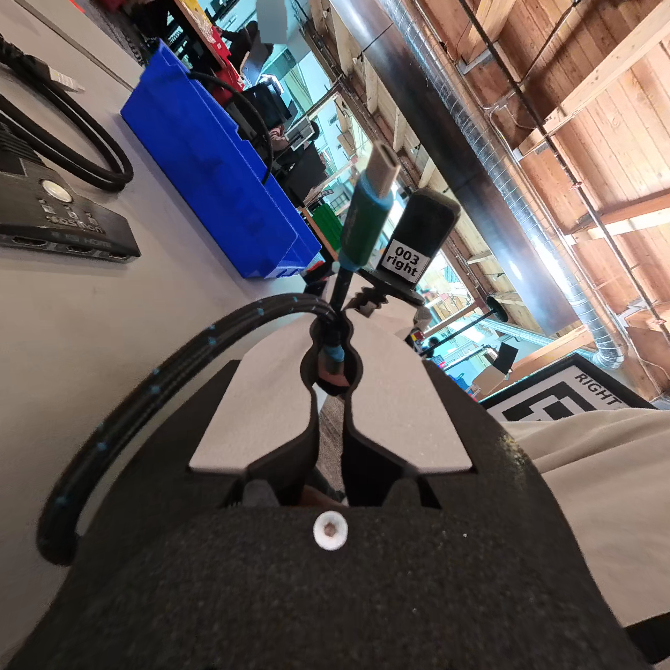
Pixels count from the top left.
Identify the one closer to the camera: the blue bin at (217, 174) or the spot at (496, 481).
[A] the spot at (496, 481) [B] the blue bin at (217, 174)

A

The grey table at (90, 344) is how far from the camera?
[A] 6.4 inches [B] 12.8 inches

A

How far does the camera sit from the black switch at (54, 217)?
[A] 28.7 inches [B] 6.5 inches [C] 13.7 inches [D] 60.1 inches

B

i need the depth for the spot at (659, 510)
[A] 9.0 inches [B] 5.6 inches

A

